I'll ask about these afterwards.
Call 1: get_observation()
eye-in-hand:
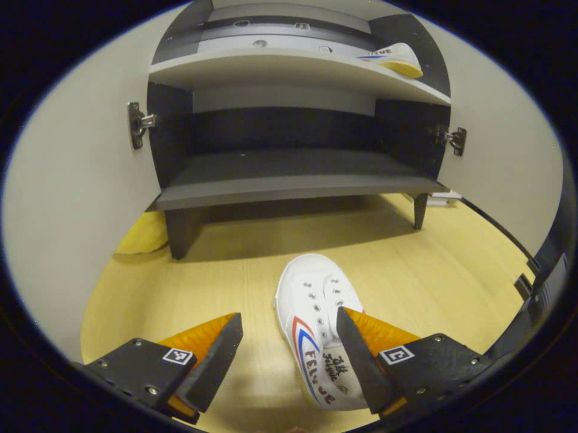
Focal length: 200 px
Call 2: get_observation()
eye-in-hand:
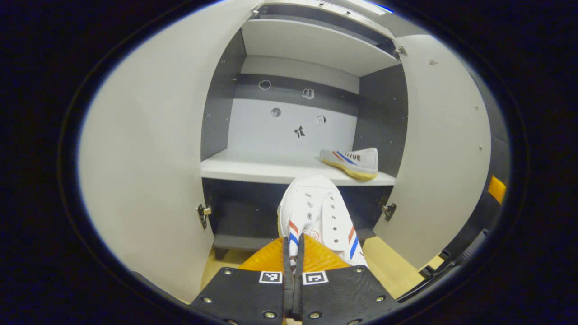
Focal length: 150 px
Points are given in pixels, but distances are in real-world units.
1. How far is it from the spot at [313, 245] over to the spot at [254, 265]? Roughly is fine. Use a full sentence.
From the spot at [313, 245] to the spot at [254, 265] it is 5 cm.
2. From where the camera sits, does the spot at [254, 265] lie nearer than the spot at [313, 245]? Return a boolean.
True
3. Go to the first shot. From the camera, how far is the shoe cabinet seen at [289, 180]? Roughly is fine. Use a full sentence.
The shoe cabinet seen at [289, 180] lies at roughly 22 cm from the camera.
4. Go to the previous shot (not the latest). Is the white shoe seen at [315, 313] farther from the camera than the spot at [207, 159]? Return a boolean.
False
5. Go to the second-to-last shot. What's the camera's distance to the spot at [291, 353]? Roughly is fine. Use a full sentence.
The camera is separated from the spot at [291, 353] by 15 cm.
